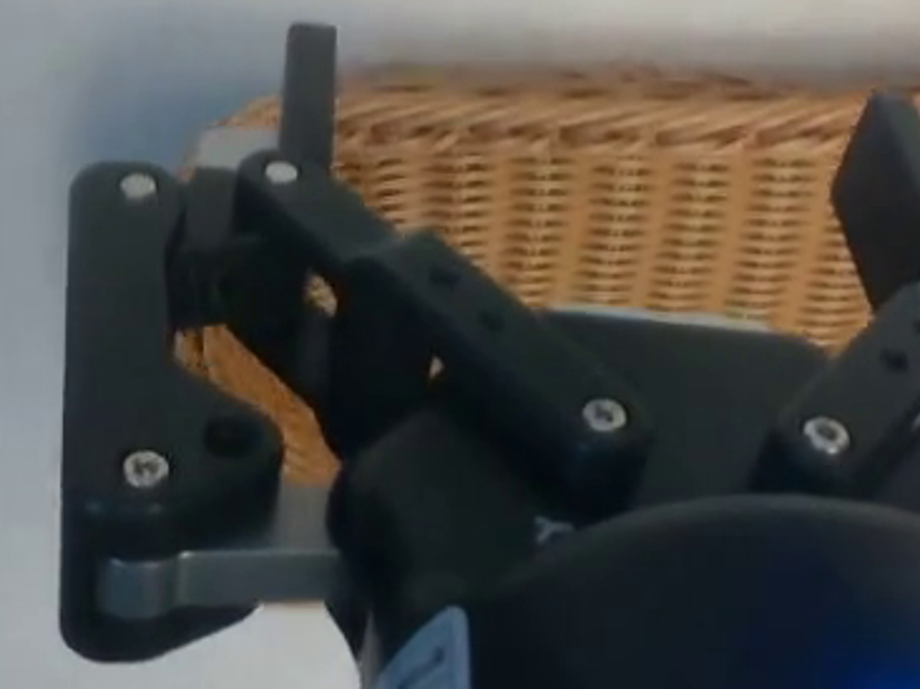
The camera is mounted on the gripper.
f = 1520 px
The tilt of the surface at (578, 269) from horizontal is 3 deg.
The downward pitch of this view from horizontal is 47 deg.
